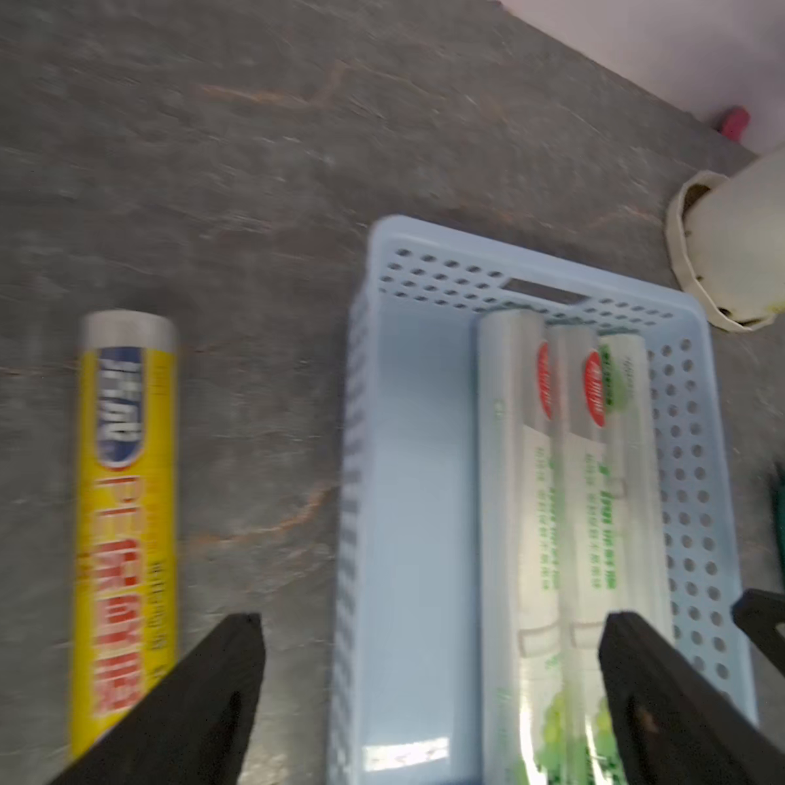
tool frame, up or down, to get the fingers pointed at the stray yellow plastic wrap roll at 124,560 Down.
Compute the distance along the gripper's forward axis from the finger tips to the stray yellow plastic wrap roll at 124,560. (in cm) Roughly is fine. 8 centimeters.
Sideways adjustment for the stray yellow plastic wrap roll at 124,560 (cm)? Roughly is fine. 13 centimeters to the left.
